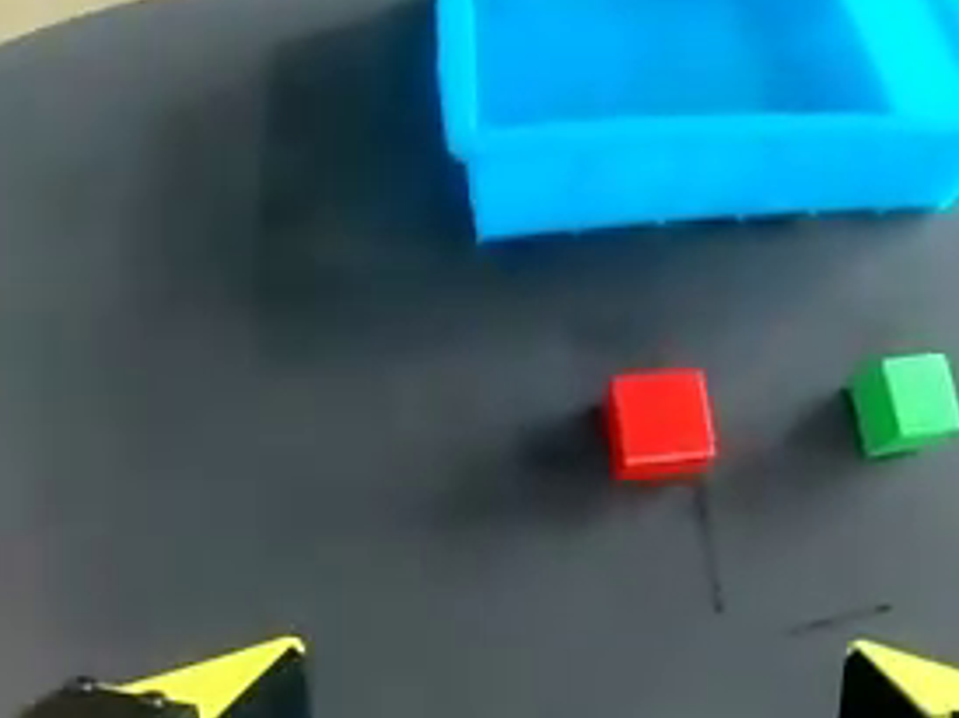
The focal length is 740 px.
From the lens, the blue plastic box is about 32.2 cm away.
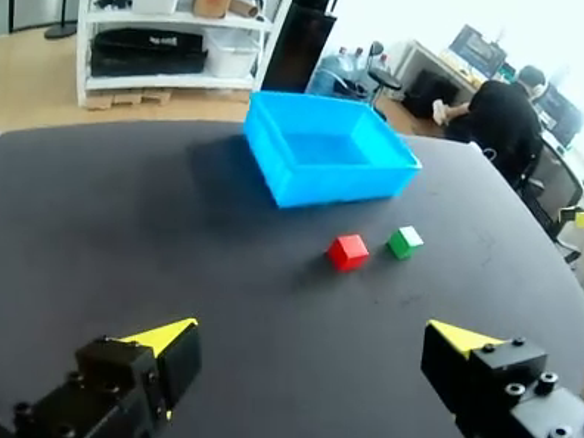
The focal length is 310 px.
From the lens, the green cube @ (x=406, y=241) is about 38.6 cm away.
